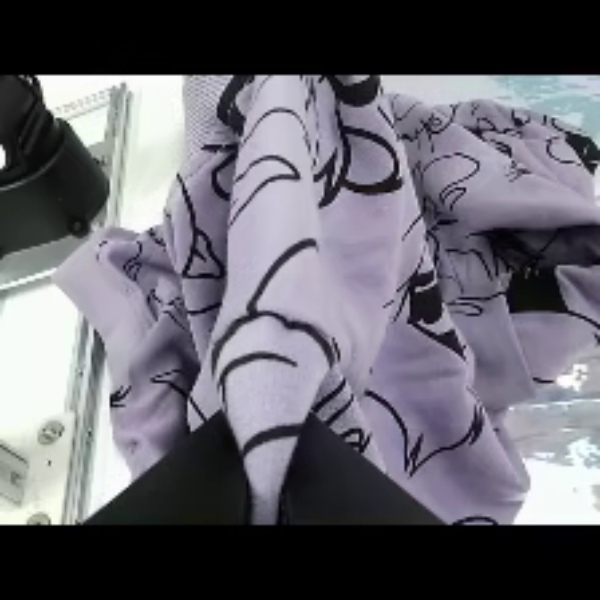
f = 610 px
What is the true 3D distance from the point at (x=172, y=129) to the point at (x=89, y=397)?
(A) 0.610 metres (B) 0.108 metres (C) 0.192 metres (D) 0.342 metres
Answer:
D
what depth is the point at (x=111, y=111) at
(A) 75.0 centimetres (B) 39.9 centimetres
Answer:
A
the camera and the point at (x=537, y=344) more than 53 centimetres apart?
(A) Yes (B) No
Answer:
B
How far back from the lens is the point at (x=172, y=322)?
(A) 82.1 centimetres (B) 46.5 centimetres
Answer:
B
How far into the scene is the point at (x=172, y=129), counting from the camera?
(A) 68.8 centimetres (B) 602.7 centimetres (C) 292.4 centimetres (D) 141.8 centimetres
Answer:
A
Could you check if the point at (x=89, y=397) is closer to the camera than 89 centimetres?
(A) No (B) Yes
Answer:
B
